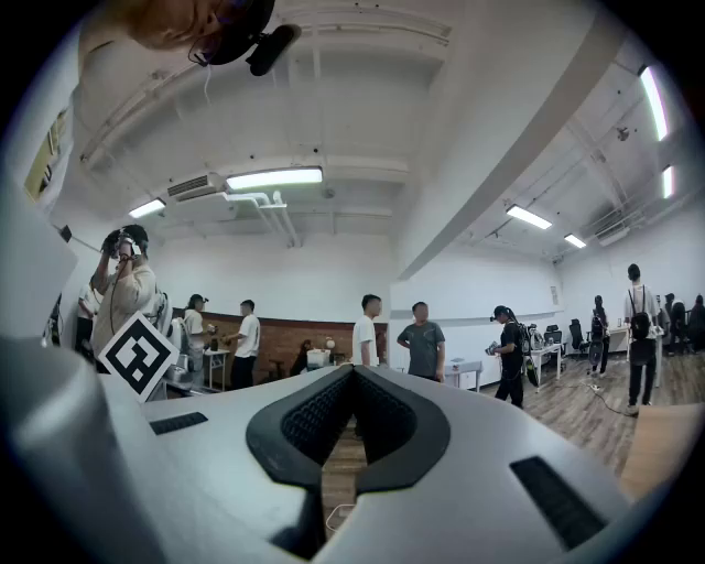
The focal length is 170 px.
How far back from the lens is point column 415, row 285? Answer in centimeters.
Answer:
297.1 centimeters
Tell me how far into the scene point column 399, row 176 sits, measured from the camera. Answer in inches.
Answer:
81.4 inches
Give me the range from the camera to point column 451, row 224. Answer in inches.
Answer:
51.7 inches
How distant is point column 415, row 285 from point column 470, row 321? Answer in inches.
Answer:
55.4 inches
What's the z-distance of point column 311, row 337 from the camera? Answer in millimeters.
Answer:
2677 millimeters
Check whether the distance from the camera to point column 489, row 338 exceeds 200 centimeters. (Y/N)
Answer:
Y
